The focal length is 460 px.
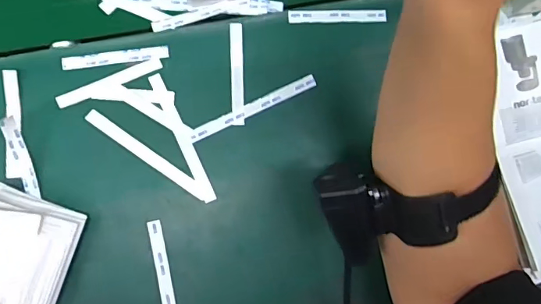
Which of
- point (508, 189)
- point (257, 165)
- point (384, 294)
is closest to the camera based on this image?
point (508, 189)

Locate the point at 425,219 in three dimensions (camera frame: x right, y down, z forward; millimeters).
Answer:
(96, 42, 281)

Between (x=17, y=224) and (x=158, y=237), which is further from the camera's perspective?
(x=158, y=237)

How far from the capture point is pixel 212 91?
0.401 m

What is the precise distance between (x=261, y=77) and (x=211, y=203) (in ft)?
0.385

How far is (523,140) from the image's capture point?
329 millimetres

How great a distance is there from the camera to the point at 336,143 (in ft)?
1.316

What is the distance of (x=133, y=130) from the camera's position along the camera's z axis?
1.306ft

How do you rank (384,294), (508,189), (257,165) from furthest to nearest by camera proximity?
1. (257,165)
2. (384,294)
3. (508,189)

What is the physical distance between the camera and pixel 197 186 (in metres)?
0.399

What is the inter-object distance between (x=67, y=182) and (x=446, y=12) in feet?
1.074

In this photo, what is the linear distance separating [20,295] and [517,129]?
15.30 inches

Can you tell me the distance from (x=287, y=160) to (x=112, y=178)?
14.8cm

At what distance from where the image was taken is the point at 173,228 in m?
0.399

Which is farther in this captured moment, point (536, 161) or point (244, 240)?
point (244, 240)

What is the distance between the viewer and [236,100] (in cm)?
40.2

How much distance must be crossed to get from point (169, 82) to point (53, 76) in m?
0.094

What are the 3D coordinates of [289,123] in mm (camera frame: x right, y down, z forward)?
(17, -26, 405)

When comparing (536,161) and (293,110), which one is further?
(293,110)

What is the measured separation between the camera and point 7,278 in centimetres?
36.0

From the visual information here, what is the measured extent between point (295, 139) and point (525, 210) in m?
0.191

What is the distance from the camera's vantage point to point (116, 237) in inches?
15.62

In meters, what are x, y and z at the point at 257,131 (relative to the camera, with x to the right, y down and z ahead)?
(-0.011, -0.019, 0.405)
